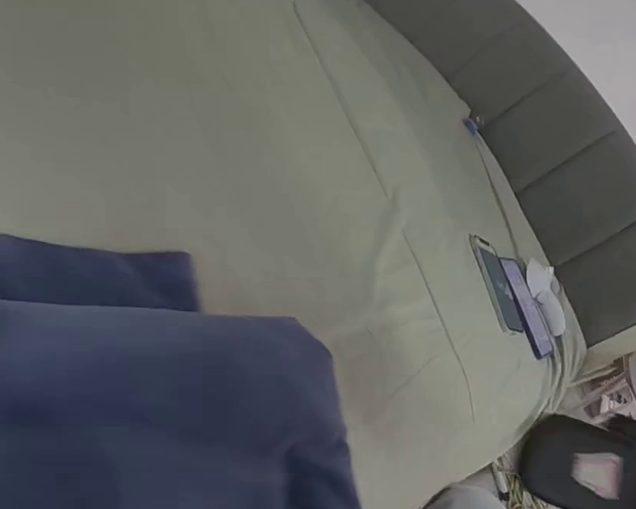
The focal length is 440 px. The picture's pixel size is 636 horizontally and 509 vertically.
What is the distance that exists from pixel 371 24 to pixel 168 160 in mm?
833

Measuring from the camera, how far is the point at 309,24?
2.127 feet

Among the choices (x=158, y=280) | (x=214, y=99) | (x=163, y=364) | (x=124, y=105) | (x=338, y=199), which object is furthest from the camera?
(x=338, y=199)

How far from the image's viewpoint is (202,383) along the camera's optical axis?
20.0 cm

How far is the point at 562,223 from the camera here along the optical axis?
0.798 meters

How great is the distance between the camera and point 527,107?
84.7 centimetres

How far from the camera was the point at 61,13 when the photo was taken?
0.284 meters

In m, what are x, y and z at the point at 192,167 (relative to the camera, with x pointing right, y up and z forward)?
(-0.083, 0.061, 0.286)

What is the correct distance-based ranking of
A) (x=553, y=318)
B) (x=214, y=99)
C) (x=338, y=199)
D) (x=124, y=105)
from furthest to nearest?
(x=553, y=318), (x=338, y=199), (x=214, y=99), (x=124, y=105)

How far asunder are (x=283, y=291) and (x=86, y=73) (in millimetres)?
209

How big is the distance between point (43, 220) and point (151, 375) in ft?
0.320

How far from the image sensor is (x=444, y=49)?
0.968 meters

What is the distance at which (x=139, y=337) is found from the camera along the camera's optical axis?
184mm

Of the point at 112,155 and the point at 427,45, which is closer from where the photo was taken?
the point at 112,155

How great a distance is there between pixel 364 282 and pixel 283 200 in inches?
3.79

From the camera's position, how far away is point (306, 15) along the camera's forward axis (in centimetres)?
67.2

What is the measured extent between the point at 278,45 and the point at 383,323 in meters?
0.367

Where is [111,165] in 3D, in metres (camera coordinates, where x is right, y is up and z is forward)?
(-0.120, 0.057, 0.238)

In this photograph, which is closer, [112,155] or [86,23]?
[112,155]

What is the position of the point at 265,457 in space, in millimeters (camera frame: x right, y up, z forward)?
(-25, -105, 208)

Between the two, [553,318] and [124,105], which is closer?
[124,105]

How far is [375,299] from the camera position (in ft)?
1.200

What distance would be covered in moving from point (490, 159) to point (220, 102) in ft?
2.242
